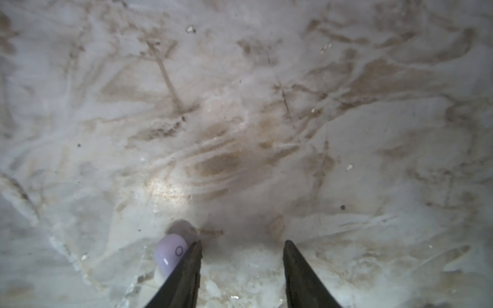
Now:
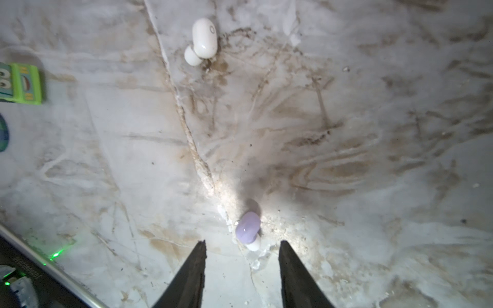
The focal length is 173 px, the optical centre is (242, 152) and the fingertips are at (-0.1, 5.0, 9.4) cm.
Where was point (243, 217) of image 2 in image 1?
[91, 247]
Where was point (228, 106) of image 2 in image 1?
[29, 89]
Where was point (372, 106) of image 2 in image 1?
[231, 80]
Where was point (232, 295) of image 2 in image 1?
out of view
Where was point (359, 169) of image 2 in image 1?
[229, 163]
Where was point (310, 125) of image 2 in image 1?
[158, 111]
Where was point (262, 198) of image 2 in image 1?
[112, 217]
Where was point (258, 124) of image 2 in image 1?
[84, 114]
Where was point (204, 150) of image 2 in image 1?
[5, 160]
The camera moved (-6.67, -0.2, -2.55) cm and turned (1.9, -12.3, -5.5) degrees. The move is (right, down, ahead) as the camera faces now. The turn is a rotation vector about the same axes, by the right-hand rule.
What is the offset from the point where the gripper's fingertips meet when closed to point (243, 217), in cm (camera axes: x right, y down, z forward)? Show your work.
Same point in image 1: (91, 247)
Lens distortion: small
With the camera's turn undone = (91, 247) rotated by (-1.9, 12.3, 5.5) degrees = (138, 229)
Shift in x = 138 − 243 = -105 px
Pixels from centre = 138 − 242 = -104 px
Depth = (focal length × move right − pixels from centre × move ahead) / shift = (173 × (-6.67) − (-104) × (-2.55)) / (-105) = (-1153.91 − 265.2) / (-105) = -1419.11 / (-105) = 13.5 cm
Right of the camera ≈ 0.0 cm
Down from the camera ≈ 4.8 cm
Offset = (right, down, depth) − fingertips = (0.0, 4.8, 13.5) − (-0.1, 5.0, 9.4) = (0.1, -0.2, 4.1) cm
Would closing now pinch that exact spot? no
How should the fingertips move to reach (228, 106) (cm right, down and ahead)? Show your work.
Same point in image 1: (29, 89)
Lens distortion: small
With the camera's turn undone = (29, 89) rotated by (-1.9, 12.3, 5.5) degrees = (110, 92)
Shift in x = 110 − 228 = -118 px
Pixels from centre = 110 − 242 = -132 px
Depth = (focal length × move right − pixels from centre × move ahead) / shift = (173 × (-6.67) − (-132) × (-2.55)) / (-118) = (-1153.91 − 336.6) / (-118) = -1490.51 / (-118) = 12.6 cm
Right of the camera ≈ -1.0 cm
Down from the camera ≈ -3.1 cm
Offset = (right, down, depth) − fingertips = (-1.0, -3.1, 12.6) − (-0.1, 5.0, 9.4) = (-0.9, -8.1, 3.2) cm
Would closing now pinch that exact spot? no
